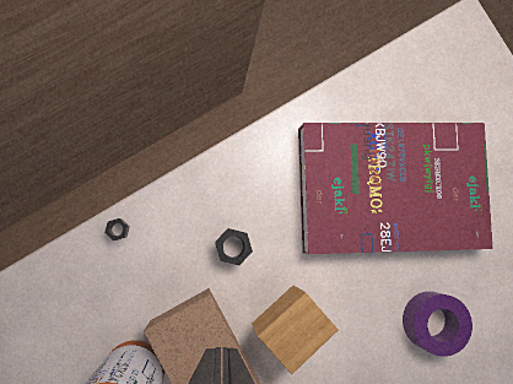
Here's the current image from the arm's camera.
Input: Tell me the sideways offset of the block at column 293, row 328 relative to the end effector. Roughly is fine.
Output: From here, 6 cm to the right.
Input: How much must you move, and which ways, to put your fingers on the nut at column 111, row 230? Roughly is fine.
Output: The move is 11 cm to the left, 5 cm up and 17 cm forward.
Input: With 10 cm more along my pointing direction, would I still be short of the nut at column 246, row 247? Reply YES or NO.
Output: YES.
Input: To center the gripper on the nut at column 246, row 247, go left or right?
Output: Confirmed: right.
